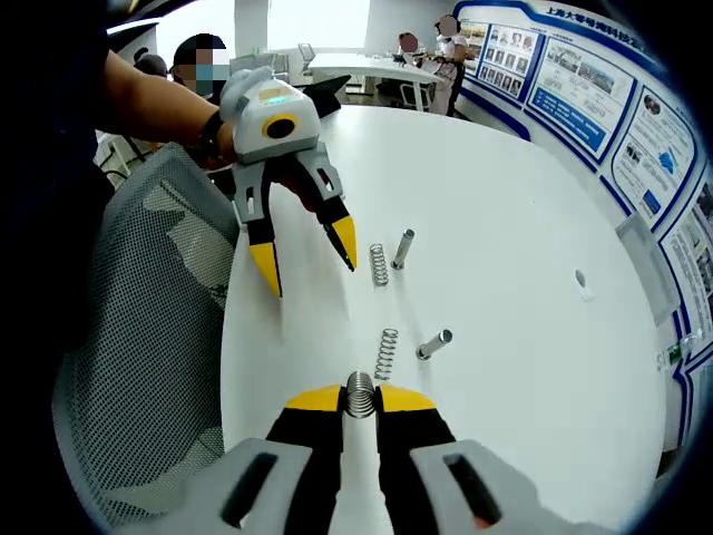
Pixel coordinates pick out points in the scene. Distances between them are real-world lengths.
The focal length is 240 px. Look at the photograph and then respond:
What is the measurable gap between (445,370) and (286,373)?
158 millimetres

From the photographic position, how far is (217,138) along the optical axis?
0.185 m

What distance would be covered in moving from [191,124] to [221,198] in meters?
0.120

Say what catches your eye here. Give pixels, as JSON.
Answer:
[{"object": "grey mesh chair", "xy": [146, 323]}]

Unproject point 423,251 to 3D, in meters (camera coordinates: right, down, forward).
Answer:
(0.082, -0.032, 0.299)

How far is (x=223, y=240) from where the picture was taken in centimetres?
28.8

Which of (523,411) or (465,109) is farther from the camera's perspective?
(465,109)

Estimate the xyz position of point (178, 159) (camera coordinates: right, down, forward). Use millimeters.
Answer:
(-223, -142, 198)

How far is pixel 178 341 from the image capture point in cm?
18.5

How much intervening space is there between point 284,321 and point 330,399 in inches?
6.28

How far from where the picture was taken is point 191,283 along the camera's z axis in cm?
22.2

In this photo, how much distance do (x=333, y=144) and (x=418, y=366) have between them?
44.3 centimetres

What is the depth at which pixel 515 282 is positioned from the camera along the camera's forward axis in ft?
0.942

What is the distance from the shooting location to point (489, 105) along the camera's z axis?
7.051 ft

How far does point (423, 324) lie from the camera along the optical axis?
9.62 inches

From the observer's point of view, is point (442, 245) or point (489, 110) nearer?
point (442, 245)

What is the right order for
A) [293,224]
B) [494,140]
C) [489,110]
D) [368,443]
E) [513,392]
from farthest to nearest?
[489,110]
[494,140]
[293,224]
[513,392]
[368,443]

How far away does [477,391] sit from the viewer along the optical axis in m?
0.206
